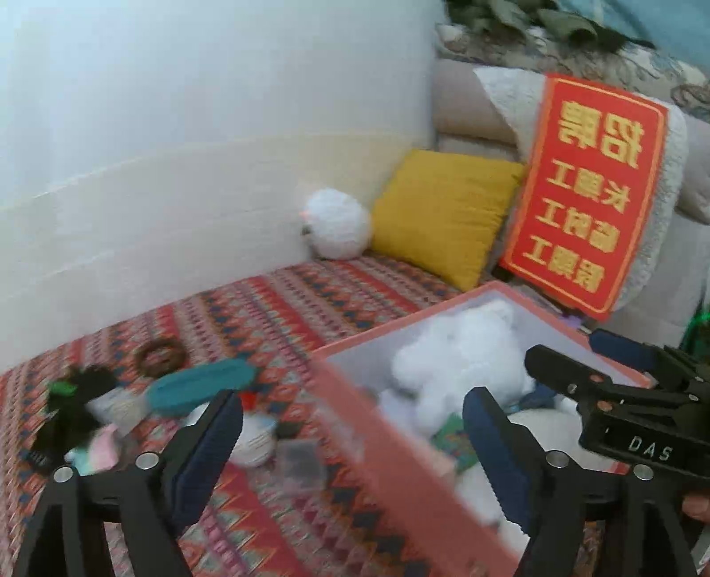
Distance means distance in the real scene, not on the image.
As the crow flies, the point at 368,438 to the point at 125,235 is 61.1 cm.
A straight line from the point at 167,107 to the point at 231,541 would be 72.2 cm long.
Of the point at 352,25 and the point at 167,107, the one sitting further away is the point at 352,25.
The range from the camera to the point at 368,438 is 29.8 cm.
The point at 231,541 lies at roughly 25.6 cm from the camera.
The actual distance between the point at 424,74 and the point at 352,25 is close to 29.9 cm.
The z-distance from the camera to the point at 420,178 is 85.2 cm.
